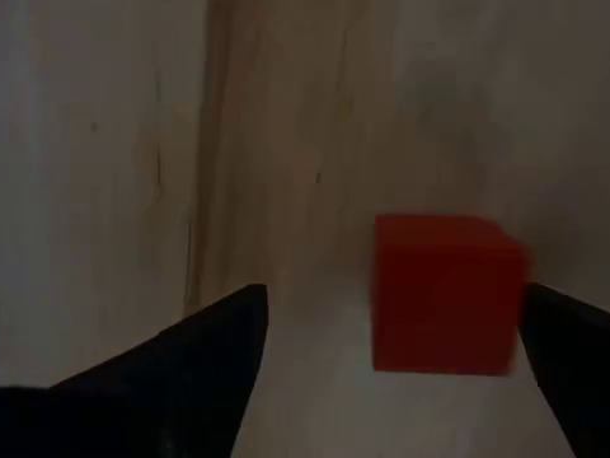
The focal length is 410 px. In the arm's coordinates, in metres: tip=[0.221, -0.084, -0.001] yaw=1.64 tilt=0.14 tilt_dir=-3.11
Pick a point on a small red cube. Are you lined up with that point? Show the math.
Small red cube: pixel (444, 293)
Spot straight below the gripper: (395, 304)
Gap right in the image ≈ 0.007 m
Gap up in the image ≈ 0.013 m
Image right, in the arm's axes = (cos(yaw), sin(yaw)) = (cos(1.64), sin(1.64)) = (-0.069, 0.998)
Image up, in the arm's axes = (-sin(yaw), cos(yaw)) = (-0.998, -0.069)
Move = gap right * image right + gap up * image up = 0.007 * (-0.069, 0.998) + 0.013 * (-0.998, -0.069) = (-0.013, 0.006) m
New position = tip + move = (0.221, -0.084) + (-0.013, 0.006) = (0.208, -0.078) m
Distance to move = sqrt((-0.013)^2 + 0.006^2) = 0.014 m
Lined up (within 0.02 m)? 0.014 < 0.02, so yes
